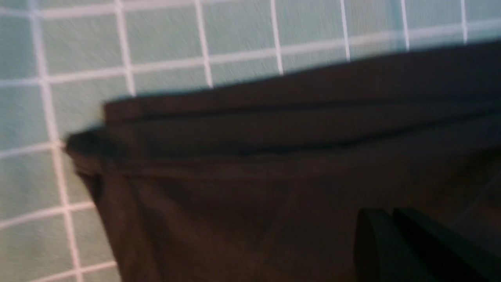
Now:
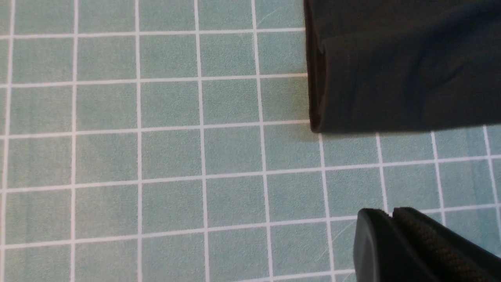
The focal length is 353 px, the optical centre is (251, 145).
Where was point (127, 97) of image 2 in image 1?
out of view
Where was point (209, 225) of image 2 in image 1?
out of view
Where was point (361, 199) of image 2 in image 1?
out of view
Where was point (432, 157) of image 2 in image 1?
out of view
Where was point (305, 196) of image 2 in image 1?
out of view
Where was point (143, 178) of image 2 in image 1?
out of view
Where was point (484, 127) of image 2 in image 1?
out of view
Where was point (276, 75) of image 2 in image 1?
out of view
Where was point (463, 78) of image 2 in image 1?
out of view
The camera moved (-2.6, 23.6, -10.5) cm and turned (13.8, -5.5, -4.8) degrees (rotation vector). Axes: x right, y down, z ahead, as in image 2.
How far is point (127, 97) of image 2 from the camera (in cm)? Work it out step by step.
Same point in image 1: out of view, so can't triangulate
Depth by eye ≈ 28.0 cm
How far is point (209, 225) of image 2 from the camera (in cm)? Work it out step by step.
Same point in image 1: out of view, so can't triangulate
Depth by eye ≈ 27.0 cm
